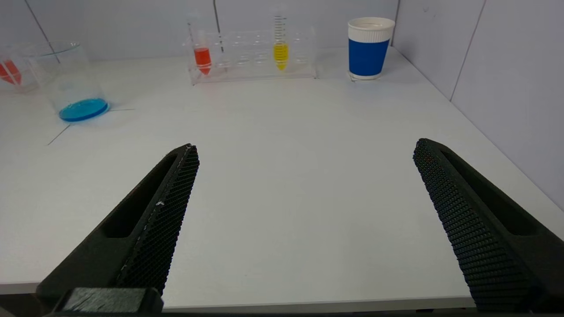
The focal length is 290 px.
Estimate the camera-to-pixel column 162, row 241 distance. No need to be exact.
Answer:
Depth: 0.09 meters.
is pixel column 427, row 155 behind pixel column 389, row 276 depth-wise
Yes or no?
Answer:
No
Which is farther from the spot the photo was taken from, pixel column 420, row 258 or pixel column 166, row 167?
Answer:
It's pixel column 420, row 258.
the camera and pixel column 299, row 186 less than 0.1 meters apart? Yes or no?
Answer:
No
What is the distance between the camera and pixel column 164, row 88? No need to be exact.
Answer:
That's 0.54 meters.
